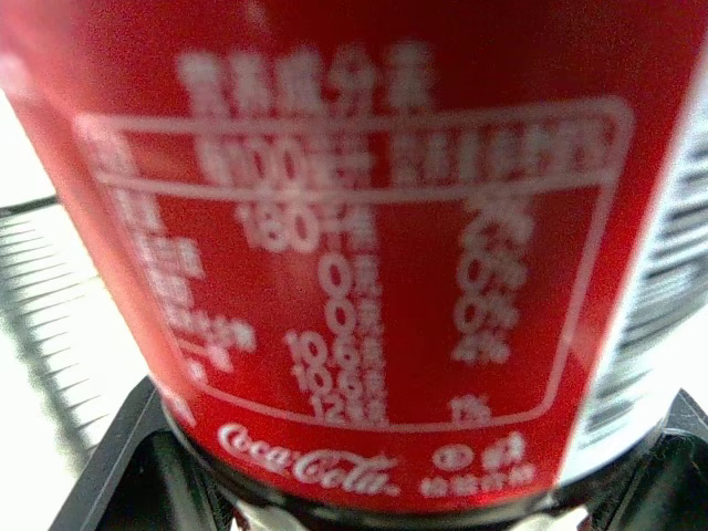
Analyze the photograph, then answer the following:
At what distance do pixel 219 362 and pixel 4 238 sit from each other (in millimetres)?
316

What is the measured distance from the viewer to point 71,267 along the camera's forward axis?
267mm

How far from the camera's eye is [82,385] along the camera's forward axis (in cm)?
20.2

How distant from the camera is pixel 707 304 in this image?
0.181 ft

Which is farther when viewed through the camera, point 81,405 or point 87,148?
point 81,405

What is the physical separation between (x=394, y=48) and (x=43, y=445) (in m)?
0.209

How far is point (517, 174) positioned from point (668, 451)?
0.049 m

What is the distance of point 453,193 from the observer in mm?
41

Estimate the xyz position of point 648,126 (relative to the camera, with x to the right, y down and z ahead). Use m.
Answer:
(0.027, -0.013, 0.040)

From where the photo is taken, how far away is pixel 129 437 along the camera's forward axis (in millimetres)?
63

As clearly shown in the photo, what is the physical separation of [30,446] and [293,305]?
0.188 metres

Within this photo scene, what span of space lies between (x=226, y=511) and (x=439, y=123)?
0.223 ft

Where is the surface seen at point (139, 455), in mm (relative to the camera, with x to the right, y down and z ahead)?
(-31, 27, 62)

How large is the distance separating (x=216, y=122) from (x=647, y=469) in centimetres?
7.4

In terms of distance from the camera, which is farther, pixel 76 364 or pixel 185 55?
pixel 76 364

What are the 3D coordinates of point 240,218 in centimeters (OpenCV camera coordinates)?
(-1.2, -0.5, 4.5)

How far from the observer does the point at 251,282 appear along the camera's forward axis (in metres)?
0.048

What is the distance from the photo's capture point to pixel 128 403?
68 mm

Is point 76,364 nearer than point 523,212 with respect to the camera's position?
No

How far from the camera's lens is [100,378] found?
20.5cm

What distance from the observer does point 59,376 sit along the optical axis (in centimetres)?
20.5
